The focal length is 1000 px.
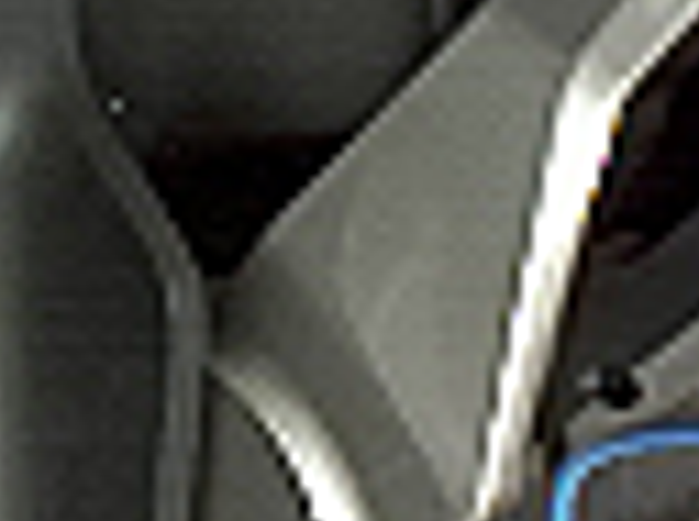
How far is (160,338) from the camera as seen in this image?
8.81 inches

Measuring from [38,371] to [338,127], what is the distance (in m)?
0.171

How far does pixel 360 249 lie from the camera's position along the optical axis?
8.64 inches

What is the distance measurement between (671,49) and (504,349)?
0.063m

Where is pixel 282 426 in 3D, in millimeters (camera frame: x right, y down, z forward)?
(-15, 37, 228)

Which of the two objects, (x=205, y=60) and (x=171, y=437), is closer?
(x=171, y=437)

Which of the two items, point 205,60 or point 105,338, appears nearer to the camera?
point 105,338

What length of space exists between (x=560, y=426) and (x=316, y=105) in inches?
6.72

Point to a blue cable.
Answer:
[682,437]

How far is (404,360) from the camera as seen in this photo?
21.7cm

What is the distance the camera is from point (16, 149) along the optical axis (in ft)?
0.724

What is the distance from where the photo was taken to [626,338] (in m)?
0.209

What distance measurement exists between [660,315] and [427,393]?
0.046 meters

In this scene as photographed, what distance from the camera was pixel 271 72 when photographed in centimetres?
33.5

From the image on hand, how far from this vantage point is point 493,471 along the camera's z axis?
214 millimetres

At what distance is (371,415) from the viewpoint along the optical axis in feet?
0.729

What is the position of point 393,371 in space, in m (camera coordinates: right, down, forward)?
(0.008, 0.023, 0.219)
